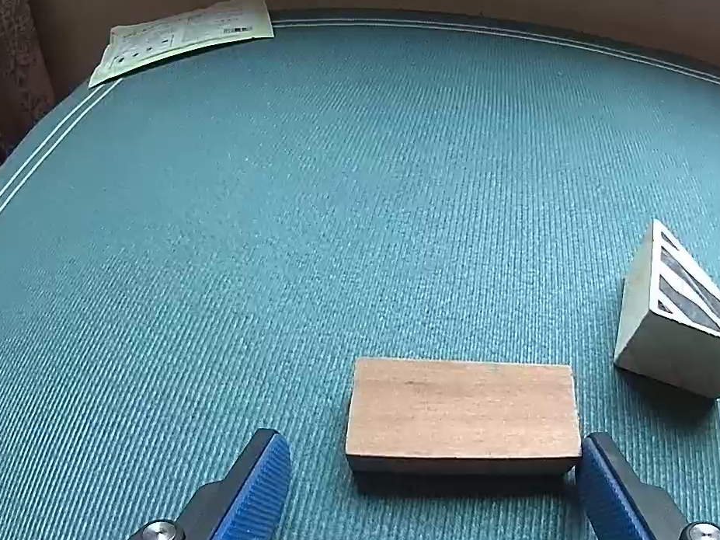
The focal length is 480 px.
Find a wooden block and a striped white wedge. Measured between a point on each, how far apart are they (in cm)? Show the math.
Wooden block: pixel (462, 416), depth ≈ 11.7 cm
Striped white wedge: pixel (686, 323), depth ≈ 11.8 cm
Difference in the image plane ≈ 6.6 cm
Depth difference = 11.8 - 11.7 = 0.1 cm
Distance = √(difference in the image plane² + depth difference²) = √(6.6² + 0.1²) = 6.6 cm
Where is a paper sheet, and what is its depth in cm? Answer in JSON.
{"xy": [185, 36], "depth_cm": 28.6}
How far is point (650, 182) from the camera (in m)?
0.206
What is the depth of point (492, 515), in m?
0.115
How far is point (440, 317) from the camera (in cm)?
15.3
